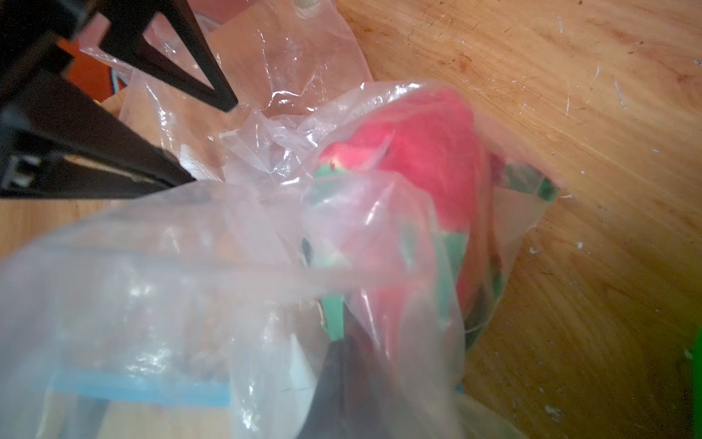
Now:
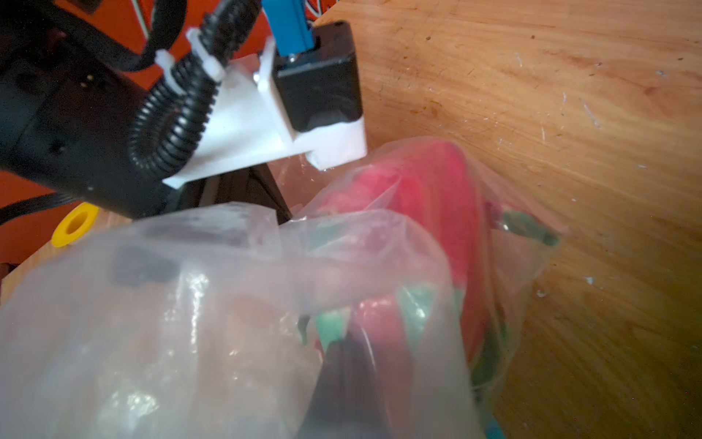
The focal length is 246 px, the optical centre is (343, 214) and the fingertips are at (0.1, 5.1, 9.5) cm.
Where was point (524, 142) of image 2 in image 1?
[547, 110]
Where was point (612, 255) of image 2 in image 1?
[606, 226]
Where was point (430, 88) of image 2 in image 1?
[462, 40]
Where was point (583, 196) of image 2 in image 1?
[592, 170]
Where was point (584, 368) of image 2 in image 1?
[557, 316]
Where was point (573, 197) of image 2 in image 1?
[583, 170]
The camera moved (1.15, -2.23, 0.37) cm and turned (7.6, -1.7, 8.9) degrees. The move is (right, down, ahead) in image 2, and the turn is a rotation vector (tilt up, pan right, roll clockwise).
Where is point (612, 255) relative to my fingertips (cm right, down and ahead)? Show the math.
Same point in image 1: (606, 226)
Lens distortion: small
Corrected for the turn = (606, 226) rotated by (-7.6, 1.7, -8.9) degrees = (625, 217)
Disparity in y = 217 - 255 = -38 px
Pixels from centre = 217 - 214 = 3 px
Depth = (focal length · move down - pixels from centre · move ahead) / disparity = (246 · (-2.23) - 3 · 0.37) / (-38) = (-548.58 - 1.11) / (-38) = -549.69 / (-38) = 14.5 cm
Right of the camera = (x - centre x) · depth / focal length = (612 - 343) · 14.5 / 246 = 15.9 cm
Down from the camera = (y - centre y) · depth / focal length = (255 - 214) · 14.5 / 246 = 2.4 cm
Offset = (right, down, depth) - fingertips = (15.9, 2.4, 14.5) - (0.1, 5.1, 9.5) = (15.8, -2.7, 5.0) cm
Would the fingertips close on that exact spot? no
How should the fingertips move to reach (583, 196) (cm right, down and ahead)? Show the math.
Same point in image 1: (592, 170)
Lens distortion: small
Corrected for the turn = (592, 170) rotated by (-7.6, 1.7, -8.9) degrees = (593, 164)
Disparity in y = 164 - 196 = -32 px
Pixels from centre = 164 - 214 = -50 px
Depth = (focal length · move down - pixels from centre · move ahead) / disparity = (246 · (-2.23) - (-50) · 0.37) / (-32) = (-548.58 - (-18.5)) / (-32) = -530.08 / (-32) = 16.6 cm
Right of the camera = (x - centre x) · depth / focal length = (583 - 343) · 16.6 / 246 = 16.2 cm
Down from the camera = (y - centre y) · depth / focal length = (196 - 214) · 16.6 / 246 = -1.2 cm
Offset = (right, down, depth) - fingertips = (16.2, -1.2, 16.6) - (0.1, 5.1, 9.5) = (16.1, -6.3, 7.1) cm
Would the fingertips close on that exact spot? no
